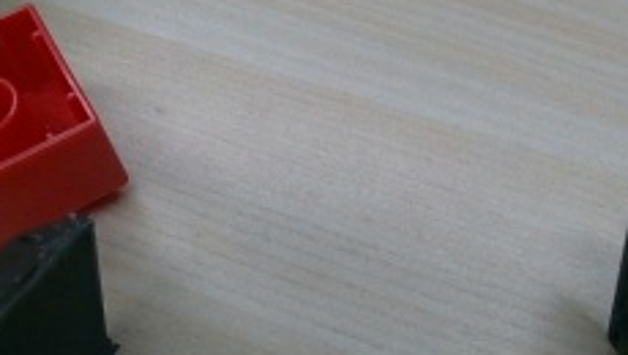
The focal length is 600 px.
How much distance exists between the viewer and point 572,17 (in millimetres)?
138

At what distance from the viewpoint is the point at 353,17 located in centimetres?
13.8

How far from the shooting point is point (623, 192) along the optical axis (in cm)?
11.5

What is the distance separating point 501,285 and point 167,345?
5.9 centimetres

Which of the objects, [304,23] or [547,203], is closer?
[547,203]

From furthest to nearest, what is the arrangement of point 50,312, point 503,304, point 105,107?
point 105,107 > point 503,304 > point 50,312

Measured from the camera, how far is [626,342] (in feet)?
0.30

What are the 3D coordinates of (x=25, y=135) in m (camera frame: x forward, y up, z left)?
(0.098, 0.007, 0.048)

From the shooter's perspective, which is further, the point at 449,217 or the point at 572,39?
the point at 572,39

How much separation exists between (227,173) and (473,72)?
5.7 centimetres

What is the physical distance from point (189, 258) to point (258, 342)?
0.02m

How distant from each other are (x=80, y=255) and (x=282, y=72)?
66 mm

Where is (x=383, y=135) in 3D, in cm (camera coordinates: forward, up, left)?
(12.1, 0.8, -1.4)

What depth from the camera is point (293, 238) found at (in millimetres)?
109

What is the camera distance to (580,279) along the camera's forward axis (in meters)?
0.11

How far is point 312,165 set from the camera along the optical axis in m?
0.12

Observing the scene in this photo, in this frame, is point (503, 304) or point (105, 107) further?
point (105, 107)

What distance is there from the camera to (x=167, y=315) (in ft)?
0.33

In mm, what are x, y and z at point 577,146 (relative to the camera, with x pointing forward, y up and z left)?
(120, 6, -53)

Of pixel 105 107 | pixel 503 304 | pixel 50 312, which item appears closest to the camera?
pixel 50 312

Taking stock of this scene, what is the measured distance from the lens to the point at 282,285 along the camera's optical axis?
105mm

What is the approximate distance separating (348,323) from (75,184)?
5.1 cm
